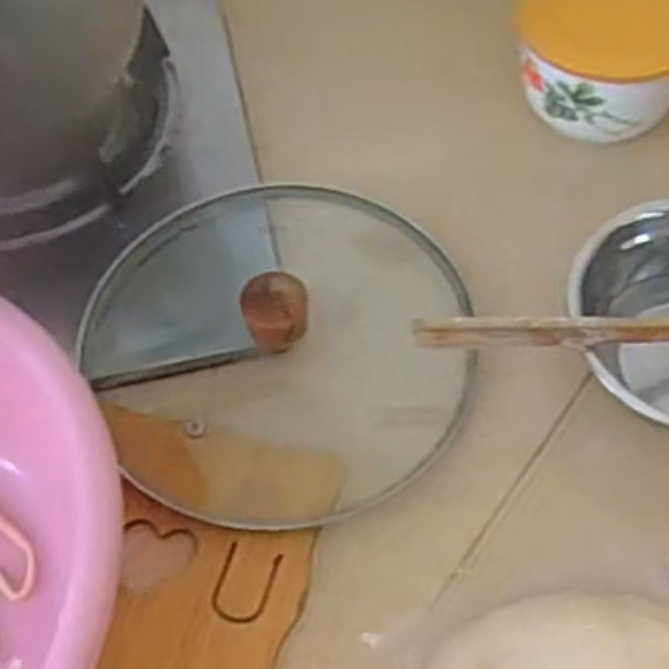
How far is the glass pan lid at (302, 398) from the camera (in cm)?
54.6
